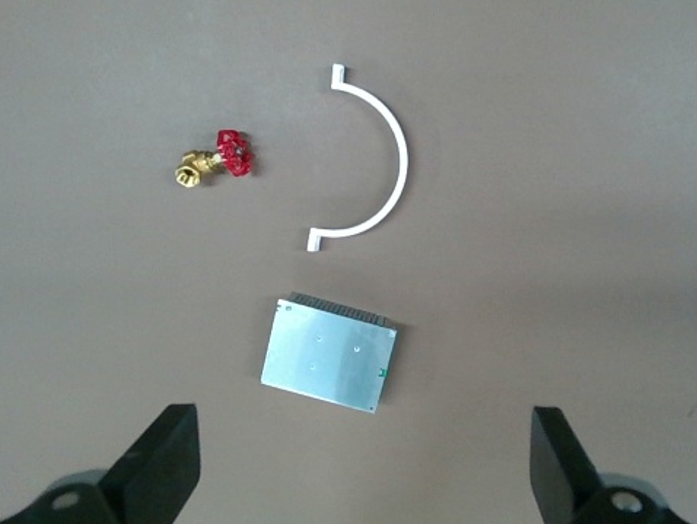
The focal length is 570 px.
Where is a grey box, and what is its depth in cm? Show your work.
Pixel: (328, 352)
Edges: (271, 336), (388, 367)
Apparent span = sqrt((388 - 271)**2 + (367 - 336)**2) = 121 px
Physical span ~ 13.0 cm
Depth = focal length * physical span / apparent span = 570 * 13.0 / 121 = 61.2 cm
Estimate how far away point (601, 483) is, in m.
0.117
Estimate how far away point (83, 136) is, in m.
0.623
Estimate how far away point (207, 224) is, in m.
0.630
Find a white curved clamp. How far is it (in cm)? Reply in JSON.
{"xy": [339, 70], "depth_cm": 58.0}
